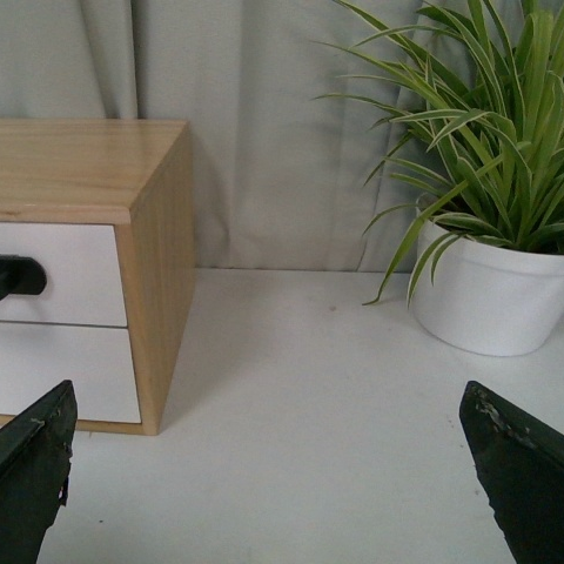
Q: Is my hand nearer to the white pot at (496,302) or to the drawer at (75,255)?
[A] the drawer
[B] the white pot
A: A
